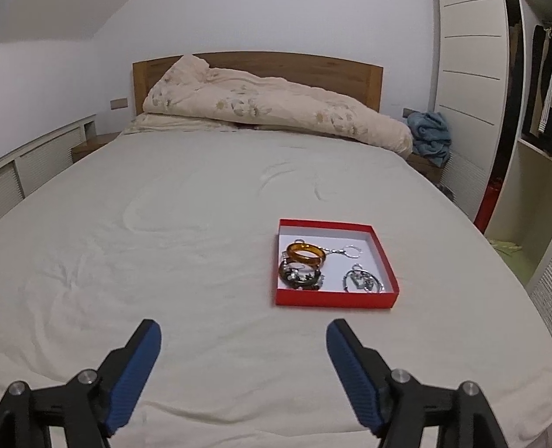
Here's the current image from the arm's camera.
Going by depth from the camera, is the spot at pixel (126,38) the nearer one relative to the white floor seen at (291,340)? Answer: nope
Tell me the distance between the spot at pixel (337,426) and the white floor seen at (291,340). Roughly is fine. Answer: 14 cm
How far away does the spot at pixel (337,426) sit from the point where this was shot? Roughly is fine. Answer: 24 cm
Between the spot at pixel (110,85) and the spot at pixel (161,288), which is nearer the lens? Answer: the spot at pixel (161,288)
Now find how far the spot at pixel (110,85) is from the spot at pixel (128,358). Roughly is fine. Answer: 238 cm
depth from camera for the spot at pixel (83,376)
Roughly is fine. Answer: 6 cm
